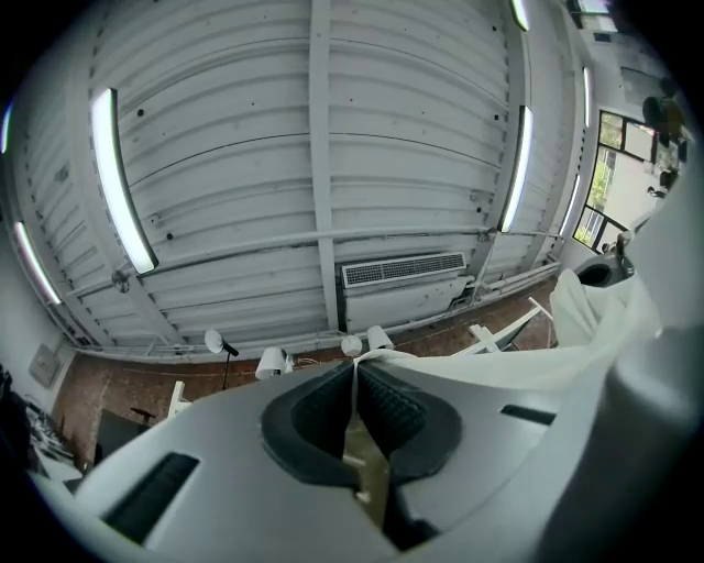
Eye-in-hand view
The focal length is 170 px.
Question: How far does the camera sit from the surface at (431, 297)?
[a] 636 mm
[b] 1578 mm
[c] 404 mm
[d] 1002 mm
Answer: [b]

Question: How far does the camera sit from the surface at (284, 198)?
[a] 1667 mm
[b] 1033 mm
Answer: [b]

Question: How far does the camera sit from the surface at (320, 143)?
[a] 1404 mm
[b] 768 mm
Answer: [b]

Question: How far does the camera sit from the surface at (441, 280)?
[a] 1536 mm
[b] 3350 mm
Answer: [a]

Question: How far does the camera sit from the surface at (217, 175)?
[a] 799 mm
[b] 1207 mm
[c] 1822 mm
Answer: [a]

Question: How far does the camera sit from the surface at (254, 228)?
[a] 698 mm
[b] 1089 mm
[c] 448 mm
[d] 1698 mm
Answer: [b]

